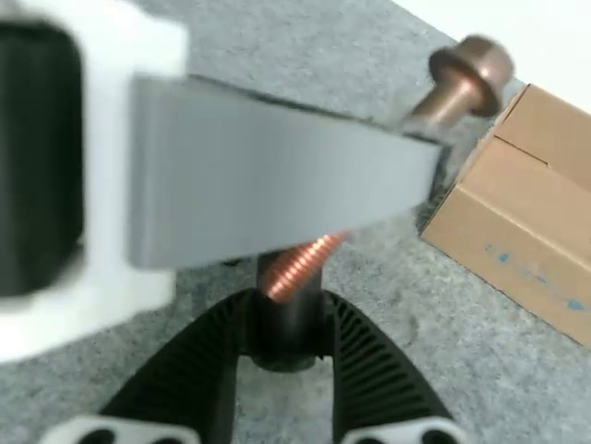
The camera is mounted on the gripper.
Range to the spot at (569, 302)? 23.0 centimeters
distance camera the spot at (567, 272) 22.0 centimeters
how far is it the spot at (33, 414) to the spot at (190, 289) 8.3 centimeters
